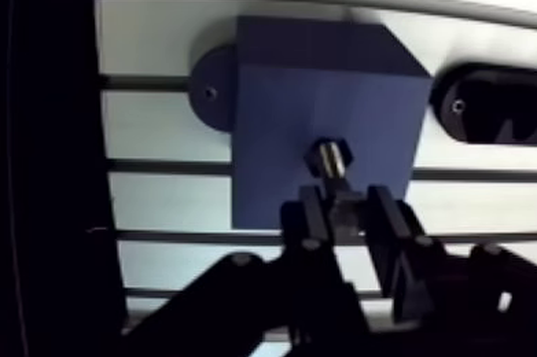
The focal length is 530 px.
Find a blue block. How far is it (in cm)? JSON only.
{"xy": [333, 78], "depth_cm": 19.2}
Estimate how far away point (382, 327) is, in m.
0.358
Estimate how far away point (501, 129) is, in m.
0.242
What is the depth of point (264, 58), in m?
0.196
